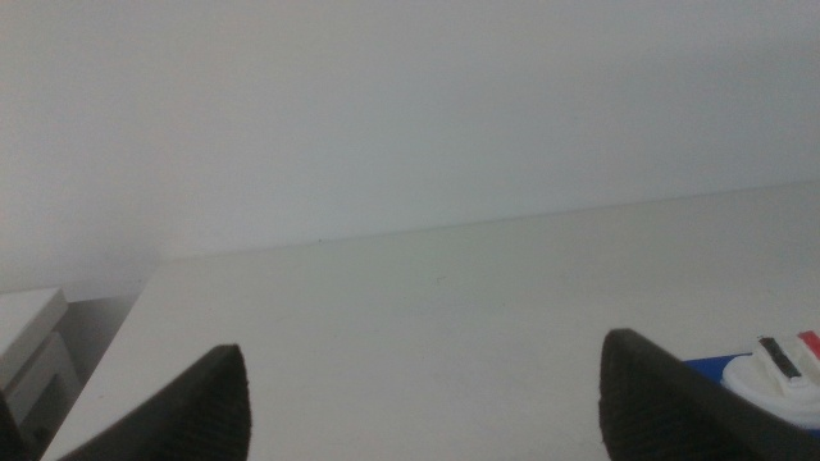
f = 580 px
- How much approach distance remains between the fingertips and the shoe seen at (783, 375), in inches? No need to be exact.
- around 8in
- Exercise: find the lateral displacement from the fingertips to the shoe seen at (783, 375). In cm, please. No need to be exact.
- right: 23cm
